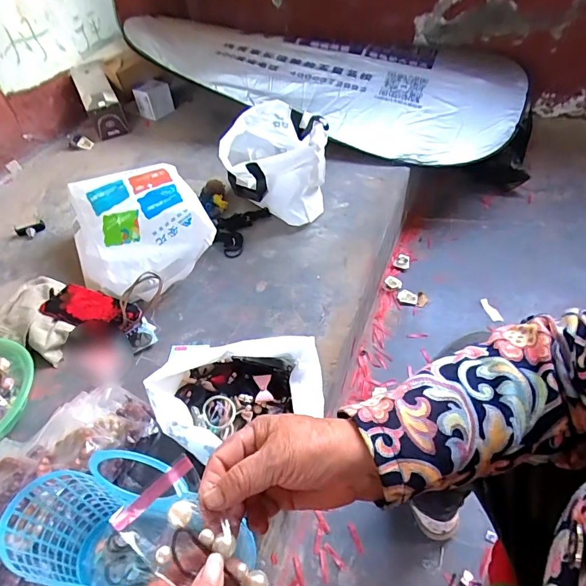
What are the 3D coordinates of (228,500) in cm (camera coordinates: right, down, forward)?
(-4.3, 13.8, 27.0)

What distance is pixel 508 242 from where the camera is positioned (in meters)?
1.219

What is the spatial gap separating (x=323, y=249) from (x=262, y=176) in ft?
0.742

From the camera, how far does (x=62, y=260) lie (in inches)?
39.05

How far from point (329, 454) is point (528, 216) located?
1.311 meters

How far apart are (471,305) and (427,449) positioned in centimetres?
88.3

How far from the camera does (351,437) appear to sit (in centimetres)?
28.6

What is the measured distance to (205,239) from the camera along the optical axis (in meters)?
0.877

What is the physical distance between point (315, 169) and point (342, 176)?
256mm

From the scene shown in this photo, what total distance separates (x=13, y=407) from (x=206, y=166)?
872 millimetres

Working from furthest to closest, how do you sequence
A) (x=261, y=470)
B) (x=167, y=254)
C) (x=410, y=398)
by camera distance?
(x=167, y=254), (x=410, y=398), (x=261, y=470)

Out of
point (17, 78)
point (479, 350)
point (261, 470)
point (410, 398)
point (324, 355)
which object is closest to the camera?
point (261, 470)

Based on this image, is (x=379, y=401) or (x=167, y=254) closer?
(x=379, y=401)

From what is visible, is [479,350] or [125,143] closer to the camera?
[479,350]

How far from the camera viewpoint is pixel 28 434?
2.281 feet

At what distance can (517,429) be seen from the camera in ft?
0.978

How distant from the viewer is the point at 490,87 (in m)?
1.404

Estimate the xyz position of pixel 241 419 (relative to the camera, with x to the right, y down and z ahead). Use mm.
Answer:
(-80, 198, 634)

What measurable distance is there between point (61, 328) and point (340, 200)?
73.9cm

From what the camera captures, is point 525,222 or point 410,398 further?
point 525,222

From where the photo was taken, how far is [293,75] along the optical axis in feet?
4.912

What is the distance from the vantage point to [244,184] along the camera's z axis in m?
1.067

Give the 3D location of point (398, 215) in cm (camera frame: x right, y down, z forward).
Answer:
(28.7, -21.2, 110.9)
